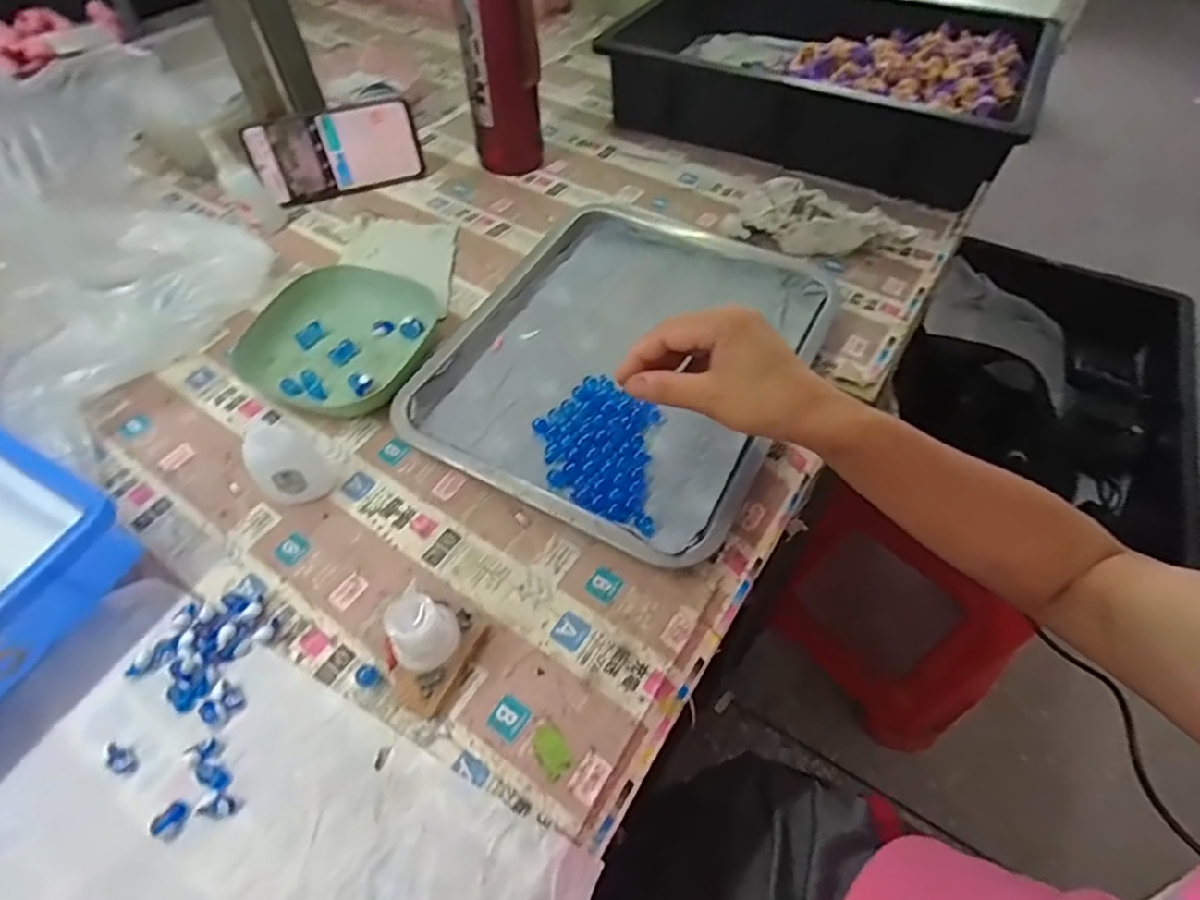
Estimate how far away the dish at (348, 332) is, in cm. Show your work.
Opposite edges: (234, 345), (432, 343)
Actual size across the line of sight ~ 16.6 cm
Size in pixels = sqrt((432 - 234)**2 + (345 - 343)**2) = 198 px
Focal length ~ 610 px
Distance from the camera = focal length * actual size / size in pixels = 610 * 16.6 / 198 = 51.1 cm
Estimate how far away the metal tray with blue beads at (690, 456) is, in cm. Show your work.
Opposite edges: (407, 382), (725, 540)
Actual size across the line of sight ~ 28.9 cm
Size in pixels = sqrt((725 - 407)**2 + (540 - 382)**2) = 355 px
Distance from the camera = focal length * actual size / size in pixels = 610 * 28.9 / 355 = 49.7 cm
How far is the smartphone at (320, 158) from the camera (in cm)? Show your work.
Opposite edges: (253, 169), (416, 132)
Actual size across the line of sight ~ 17.3 cm
Size in pixels = sqrt((416 - 253)**2 + (169 - 132)**2) = 167 px
Distance from the camera = focal length * actual size / size in pixels = 610 * 17.3 / 167 = 63.2 cm
